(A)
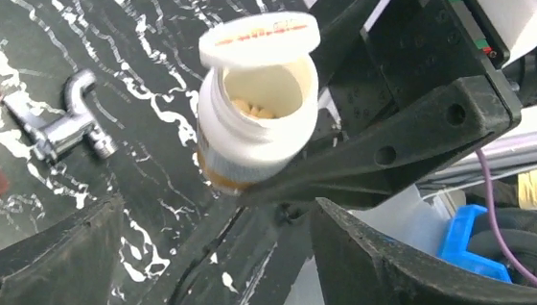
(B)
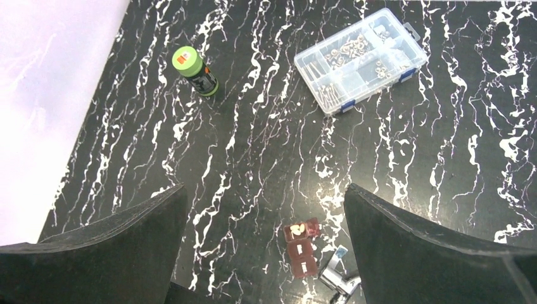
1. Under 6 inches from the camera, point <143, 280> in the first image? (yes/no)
no
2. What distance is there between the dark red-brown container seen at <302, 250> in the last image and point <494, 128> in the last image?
about 15 inches
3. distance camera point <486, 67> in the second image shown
about 19 inches
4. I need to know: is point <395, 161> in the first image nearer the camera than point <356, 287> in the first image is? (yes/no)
no
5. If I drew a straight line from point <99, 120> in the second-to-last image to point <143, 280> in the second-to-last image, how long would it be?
about 6 inches
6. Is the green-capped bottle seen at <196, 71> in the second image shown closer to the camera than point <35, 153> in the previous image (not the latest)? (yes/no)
no
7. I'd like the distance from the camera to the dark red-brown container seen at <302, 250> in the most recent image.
about 18 inches
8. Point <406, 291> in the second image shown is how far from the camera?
about 3 inches
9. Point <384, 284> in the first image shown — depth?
about 3 inches
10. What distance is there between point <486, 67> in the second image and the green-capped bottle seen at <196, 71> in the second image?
about 21 inches
